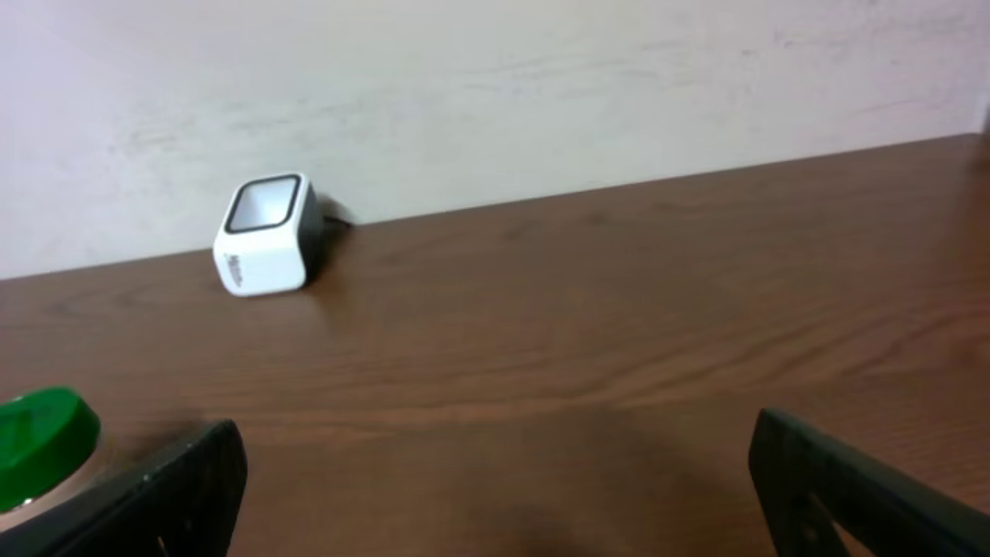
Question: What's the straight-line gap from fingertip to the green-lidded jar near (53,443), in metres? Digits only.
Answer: 0.266

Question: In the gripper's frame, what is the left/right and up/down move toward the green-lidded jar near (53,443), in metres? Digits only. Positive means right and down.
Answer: -0.216, 0.105

